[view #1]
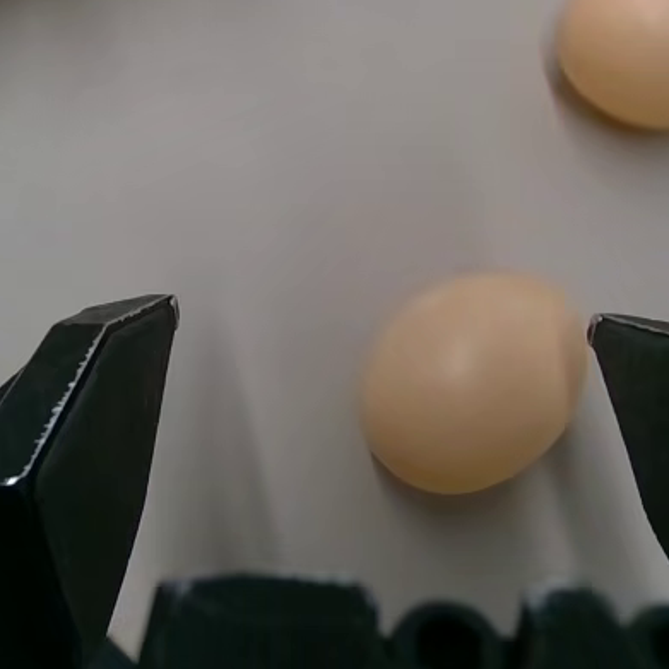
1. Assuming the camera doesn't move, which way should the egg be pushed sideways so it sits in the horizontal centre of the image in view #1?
left
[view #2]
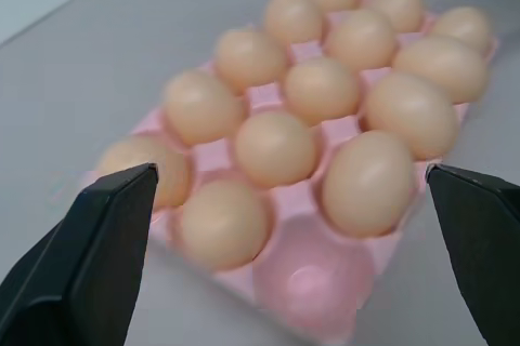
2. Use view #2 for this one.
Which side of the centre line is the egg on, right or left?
right
